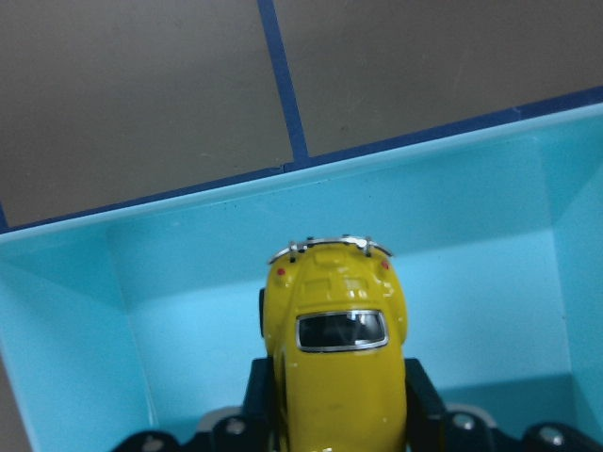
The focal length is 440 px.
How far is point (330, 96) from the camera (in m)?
0.28
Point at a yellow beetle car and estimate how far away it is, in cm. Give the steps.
Location: (334, 322)
Edges: (265, 343), (402, 343)
Span in pixels = 402 - 265 = 137 px
Physical span ≈ 4.4 cm
Distance = focal length · physical span / span in pixels = 440 · 4.4 / 137 = 14.1 cm
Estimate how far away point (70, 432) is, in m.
0.27
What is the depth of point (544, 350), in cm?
28.5
